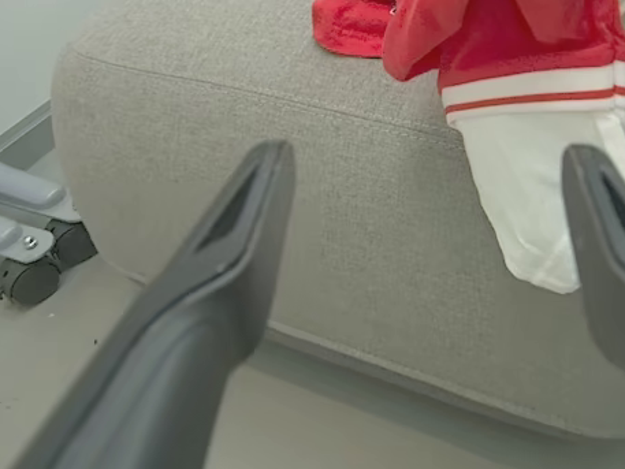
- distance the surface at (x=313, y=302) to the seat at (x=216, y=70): 18.7cm
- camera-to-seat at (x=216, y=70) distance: 47.4cm
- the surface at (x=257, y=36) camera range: 47.5cm
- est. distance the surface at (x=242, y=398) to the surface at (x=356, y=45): 38.1cm
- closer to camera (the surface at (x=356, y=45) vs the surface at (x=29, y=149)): the surface at (x=356, y=45)
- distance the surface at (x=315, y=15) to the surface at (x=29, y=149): 64.6cm
